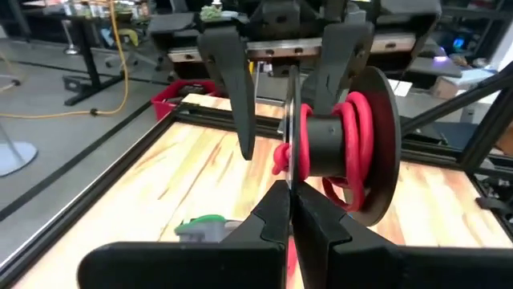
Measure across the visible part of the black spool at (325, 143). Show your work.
Actual size ≈ 2.8 cm
Opposite edges: (324, 116), (328, 176)
Apparent size = sqrt((328 - 324)^2 + (176 - 116)^2) = 60 px
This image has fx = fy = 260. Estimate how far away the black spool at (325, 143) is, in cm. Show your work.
Depth = focal length * actual size / apparent size = 260 * 2.8 / 60 = 12.1 cm
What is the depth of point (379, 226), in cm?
45.6
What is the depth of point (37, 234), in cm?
37.6
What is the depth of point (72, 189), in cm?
155.9
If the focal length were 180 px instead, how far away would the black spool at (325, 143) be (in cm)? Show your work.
Depth = focal length * actual size / apparent size = 180 * 2.8 / 60 = 8.4 cm
